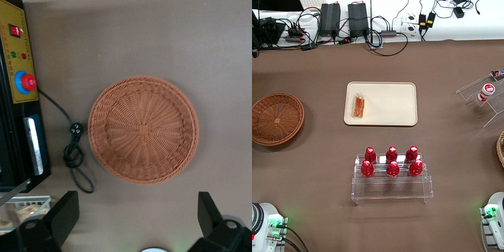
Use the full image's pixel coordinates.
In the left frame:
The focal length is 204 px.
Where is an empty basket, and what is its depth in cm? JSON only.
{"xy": [143, 136], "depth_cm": 58.4}
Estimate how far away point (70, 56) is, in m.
0.56
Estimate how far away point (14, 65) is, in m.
0.48
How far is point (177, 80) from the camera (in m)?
0.55
